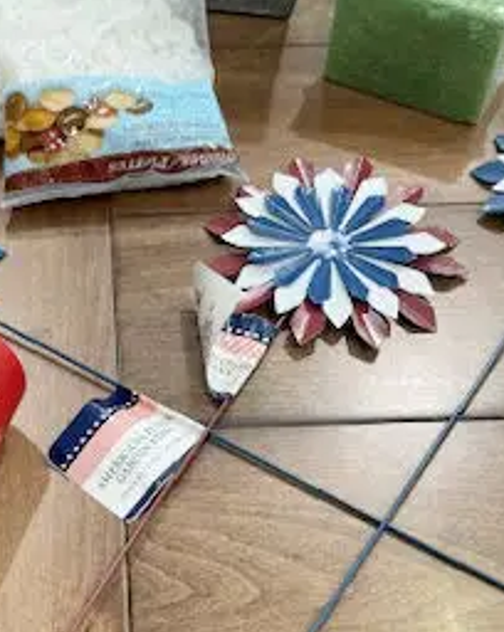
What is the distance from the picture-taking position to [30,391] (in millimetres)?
628

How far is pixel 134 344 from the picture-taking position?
2.16ft

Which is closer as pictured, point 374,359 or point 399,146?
point 374,359

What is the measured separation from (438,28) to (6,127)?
11.6 inches

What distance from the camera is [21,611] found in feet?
1.75

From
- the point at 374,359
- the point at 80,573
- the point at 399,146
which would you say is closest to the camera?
the point at 80,573

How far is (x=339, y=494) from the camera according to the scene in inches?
23.6

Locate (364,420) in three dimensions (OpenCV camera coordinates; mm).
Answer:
(62, 59, 637)

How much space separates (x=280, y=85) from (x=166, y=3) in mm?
102

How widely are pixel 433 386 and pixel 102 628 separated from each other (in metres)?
0.24

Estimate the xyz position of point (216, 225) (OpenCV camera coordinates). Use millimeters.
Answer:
(-23, -57, 726)

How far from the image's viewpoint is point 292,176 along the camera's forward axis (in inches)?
30.0

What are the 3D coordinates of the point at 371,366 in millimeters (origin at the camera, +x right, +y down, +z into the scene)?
(68, 30, 664)

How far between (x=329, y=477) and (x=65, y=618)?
16 cm

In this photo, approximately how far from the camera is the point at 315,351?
667 mm

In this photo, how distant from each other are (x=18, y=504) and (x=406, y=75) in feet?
1.40

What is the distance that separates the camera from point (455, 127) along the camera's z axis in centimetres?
82

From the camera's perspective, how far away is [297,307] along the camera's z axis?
68 cm

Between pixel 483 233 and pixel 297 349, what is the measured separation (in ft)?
0.54

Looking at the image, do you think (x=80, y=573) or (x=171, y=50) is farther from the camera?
(x=171, y=50)

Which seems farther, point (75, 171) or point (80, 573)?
point (75, 171)

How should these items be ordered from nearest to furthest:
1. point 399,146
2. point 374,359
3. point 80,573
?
point 80,573, point 374,359, point 399,146

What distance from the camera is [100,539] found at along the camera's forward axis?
566 millimetres
